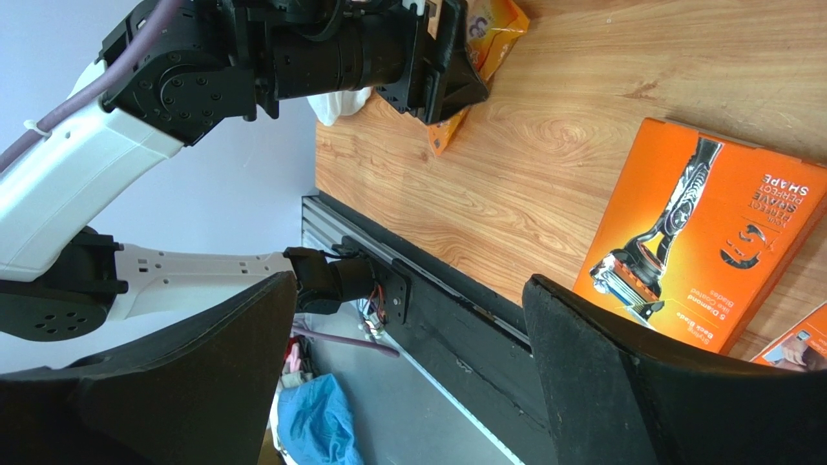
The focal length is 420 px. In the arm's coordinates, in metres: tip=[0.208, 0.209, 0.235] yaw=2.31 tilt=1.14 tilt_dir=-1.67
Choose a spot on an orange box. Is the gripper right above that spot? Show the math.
Orange box: at (793, 352)
Spot straight below the gripper: (674, 231)
Gap right in the picture ≈ 0.061 m
Gap up in the picture ≈ -0.057 m
Picture right, in the arm's axes = (cos(yaw), sin(yaw)) = (cos(2.31), sin(2.31)) = (-0.674, 0.739)
Picture up, in the arm's axes = (-sin(yaw), cos(yaw)) = (-0.739, -0.674)
Move = gap right × picture right + gap up × picture up = 0.061 × (-0.674, 0.739) + (-0.057) × (-0.739, -0.674) = (0.001, 0.083) m
Goal = tip + move = (0.208, 0.209) + (0.001, 0.083) = (0.209, 0.292) m
Distance to move = √(0.001² + 0.083²) = 0.083 m
Lined up (within 0.02 m)? 0.083 ≥ 0.02, so no
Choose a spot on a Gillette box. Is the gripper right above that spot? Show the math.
Gillette box: at (716, 207)
Spot straight below the gripper: (674, 231)
Gap right in the picture ≈ 0.022 m
Gap up in the picture ≈ 0.017 m
Picture right, in the arm's axes = (cos(yaw), sin(yaw)) = (cos(2.31), sin(2.31)) = (-0.674, 0.739)
Picture up, in the arm's axes = (-sin(yaw), cos(yaw)) = (-0.739, -0.674)
Move = gap right × picture right + gap up × picture up = 0.022 × (-0.674, 0.739) + 0.017 × (-0.739, -0.674) = (-0.027, 0.005) m
Goal = tip + move = (0.208, 0.209) + (-0.027, 0.005) = (0.181, 0.214) m
Distance to move = √((-0.027)² + 0.005²) = 0.027 m
Lined up (within 0.02 m)? 0.027 ≥ 0.02, so no
